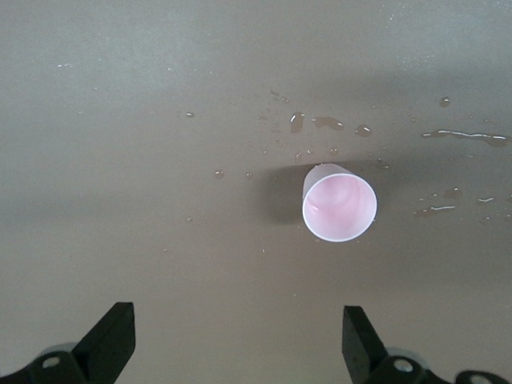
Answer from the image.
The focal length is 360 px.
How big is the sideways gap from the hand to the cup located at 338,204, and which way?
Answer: 0.106 m to the right
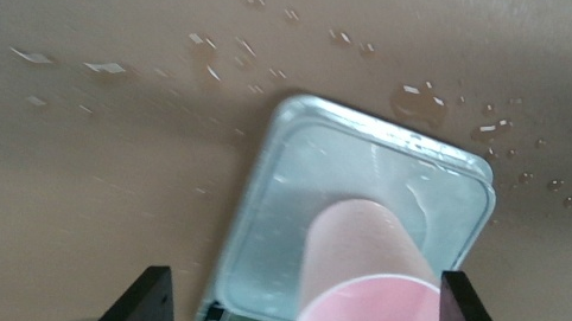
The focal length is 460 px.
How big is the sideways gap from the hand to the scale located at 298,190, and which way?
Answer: 0.012 m to the left
